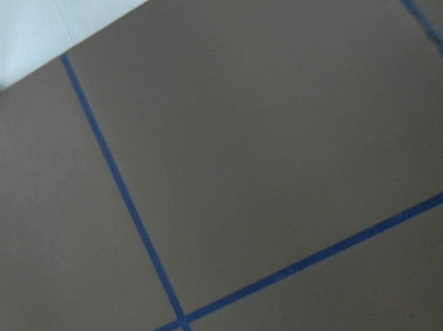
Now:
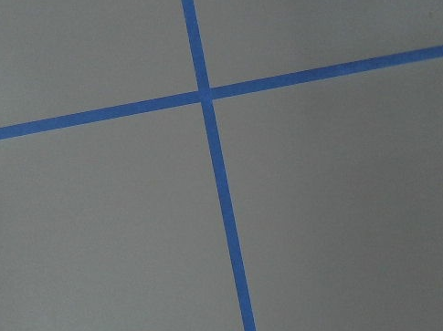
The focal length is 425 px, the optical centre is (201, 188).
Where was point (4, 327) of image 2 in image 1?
out of view
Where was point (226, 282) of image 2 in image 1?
out of view
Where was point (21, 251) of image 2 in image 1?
out of view
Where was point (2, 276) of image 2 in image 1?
out of view
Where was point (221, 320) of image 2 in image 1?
out of view
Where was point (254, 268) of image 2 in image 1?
out of view
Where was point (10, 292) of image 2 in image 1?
out of view
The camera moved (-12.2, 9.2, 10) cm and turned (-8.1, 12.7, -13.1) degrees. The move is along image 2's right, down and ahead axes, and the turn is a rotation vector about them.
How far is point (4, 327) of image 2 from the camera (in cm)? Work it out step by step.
Match in image 1: out of view, so can't triangulate
Estimated depth ≈ 36.7 cm
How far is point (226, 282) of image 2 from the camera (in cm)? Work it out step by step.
Match in image 1: out of view, so can't triangulate
Estimated depth ≈ 36.8 cm
